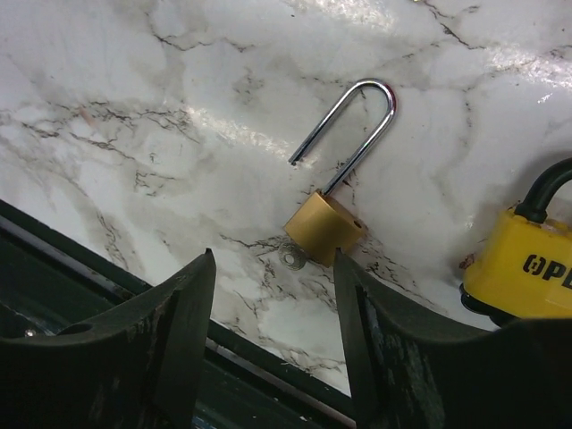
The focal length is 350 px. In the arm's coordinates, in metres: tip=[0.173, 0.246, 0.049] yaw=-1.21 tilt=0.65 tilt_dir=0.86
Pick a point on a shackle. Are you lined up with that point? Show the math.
Shackle: pixel (349, 96)
Spot straight below the gripper: (292, 243)
Error right in the picture ≈ 0.022 m
Error up in the picture ≈ 0.067 m
Picture right, in the arm's axes = (cos(yaw), sin(yaw)) = (cos(-1.21), sin(-1.21)) = (0.353, -0.936)
Picture up, in the arm's axes = (-sin(yaw), cos(yaw)) = (0.936, 0.353)
Move = error right × picture right + error up × picture up = 0.022 × (0.353, -0.936) + 0.067 × (0.936, 0.353) = (0.070, 0.003) m
Goal = tip + move = (0.173, 0.246) + (0.070, 0.003) = (0.243, 0.249) m
Distance to move = √(0.070² + 0.003²) = 0.070 m
Lined up (within 0.02 m)? 0.070 ≥ 0.02, so no
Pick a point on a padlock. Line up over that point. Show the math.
Padlock: pixel (323, 227)
Spot straight below the gripper: (292, 243)
Error right in the picture ≈ 0.014 m
Error up in the picture ≈ 0.010 m
Picture right, in the arm's axes = (cos(yaw), sin(yaw)) = (cos(-1.21), sin(-1.21)) = (0.353, -0.936)
Picture up, in the arm's axes = (-sin(yaw), cos(yaw)) = (0.936, 0.353)
Move = error right × picture right + error up × picture up = 0.014 × (0.353, -0.936) + 0.010 × (0.936, 0.353) = (0.014, -0.010) m
Goal = tip + move = (0.173, 0.246) + (0.014, -0.010) = (0.187, 0.236) m
Distance to move = √(0.014² + (-0.010)²) = 0.017 m
Already lined up (within 0.02 m)? 0.017 < 0.02, so yes
